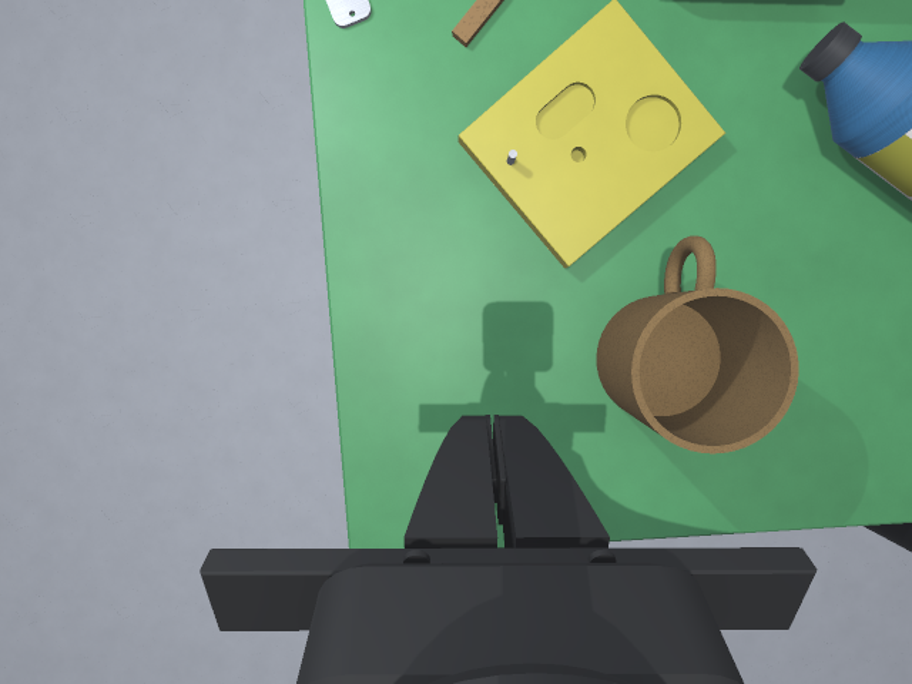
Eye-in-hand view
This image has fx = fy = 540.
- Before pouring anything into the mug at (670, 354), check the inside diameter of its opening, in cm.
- About 8.1 cm
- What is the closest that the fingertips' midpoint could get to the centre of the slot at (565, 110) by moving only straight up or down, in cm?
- About 17.4 cm
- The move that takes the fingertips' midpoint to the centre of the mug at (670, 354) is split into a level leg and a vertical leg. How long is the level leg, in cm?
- About 12.8 cm
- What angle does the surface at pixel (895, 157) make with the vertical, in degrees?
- About 16 deg
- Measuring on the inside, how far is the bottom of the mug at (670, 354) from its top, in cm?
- About 7.7 cm
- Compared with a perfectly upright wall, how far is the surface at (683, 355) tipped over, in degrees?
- About 90 deg
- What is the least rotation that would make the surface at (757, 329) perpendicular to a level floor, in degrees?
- About 1 deg
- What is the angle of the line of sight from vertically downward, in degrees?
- About 3 deg
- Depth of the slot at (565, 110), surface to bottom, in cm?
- About 0.4 cm
